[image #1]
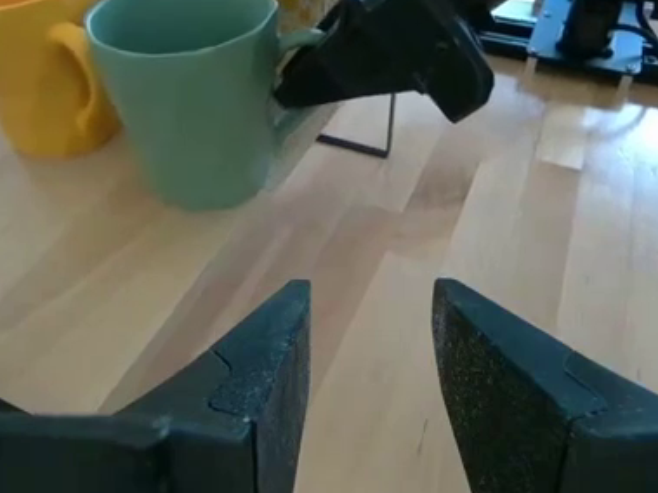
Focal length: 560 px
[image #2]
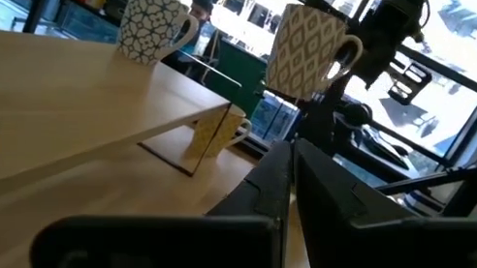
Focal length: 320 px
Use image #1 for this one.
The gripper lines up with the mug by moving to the left.
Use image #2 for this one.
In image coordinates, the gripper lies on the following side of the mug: right.
